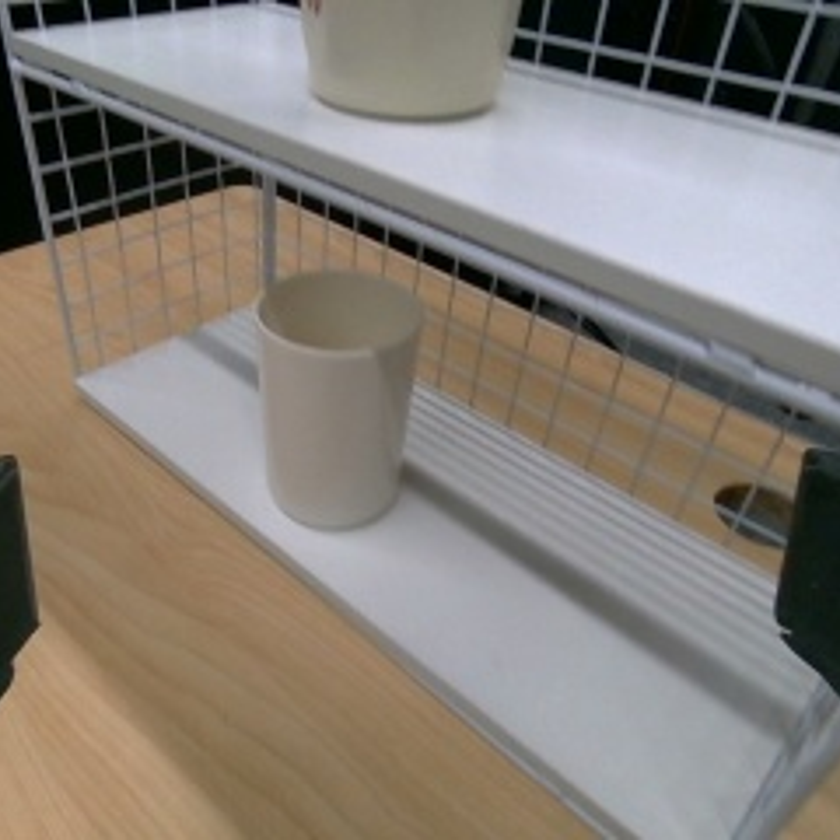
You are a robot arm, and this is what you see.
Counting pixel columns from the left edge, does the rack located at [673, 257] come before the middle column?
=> no
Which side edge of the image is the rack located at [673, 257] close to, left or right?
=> right
